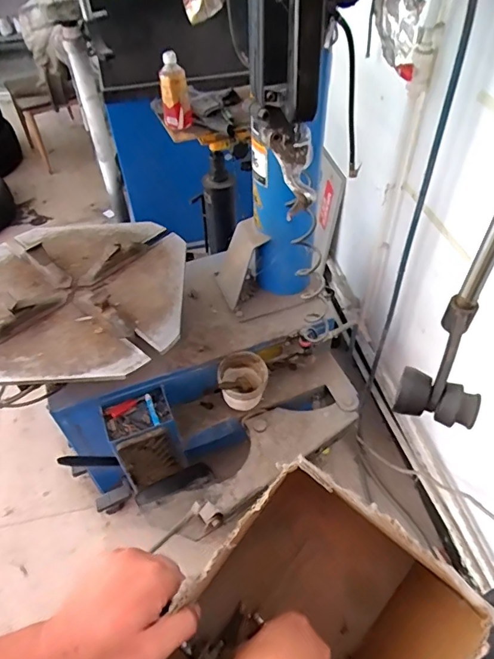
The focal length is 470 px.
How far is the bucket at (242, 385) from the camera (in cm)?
119.8
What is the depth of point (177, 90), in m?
1.192
